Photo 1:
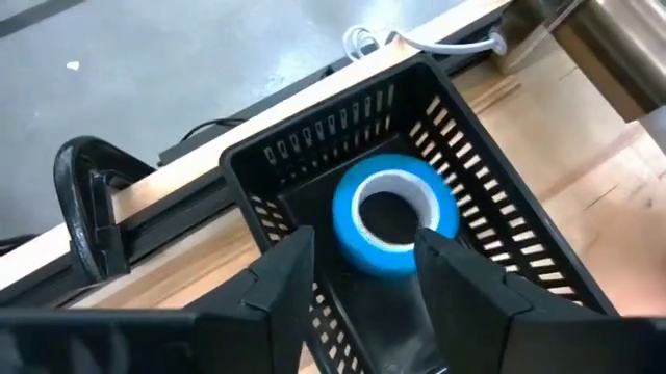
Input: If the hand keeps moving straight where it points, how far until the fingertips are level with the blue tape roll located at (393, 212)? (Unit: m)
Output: 0.081 meters
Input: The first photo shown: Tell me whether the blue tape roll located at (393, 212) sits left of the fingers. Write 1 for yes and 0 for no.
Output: 0
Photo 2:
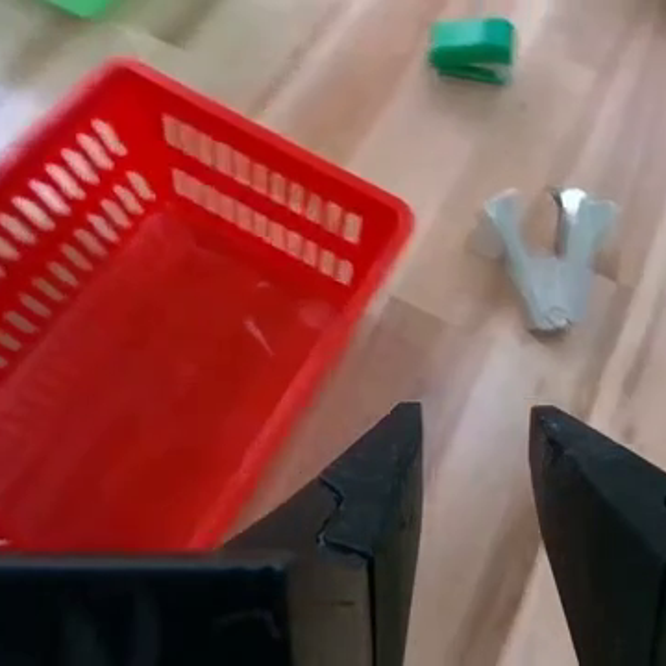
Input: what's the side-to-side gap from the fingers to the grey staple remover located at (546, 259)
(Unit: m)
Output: Right by 0.041 meters
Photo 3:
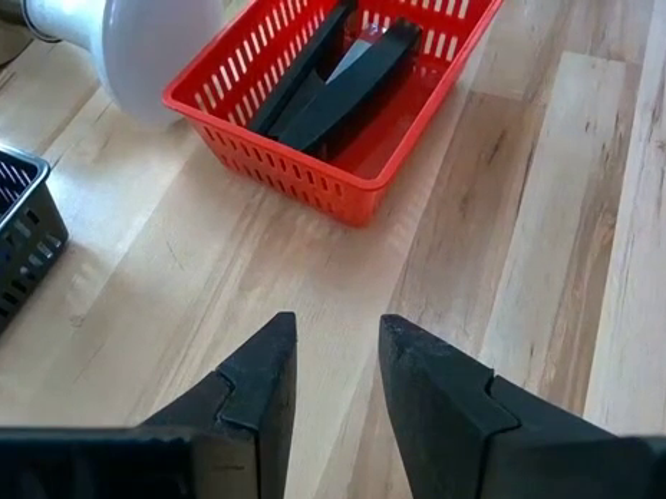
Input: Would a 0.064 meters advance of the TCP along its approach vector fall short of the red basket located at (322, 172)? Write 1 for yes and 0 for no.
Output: 1
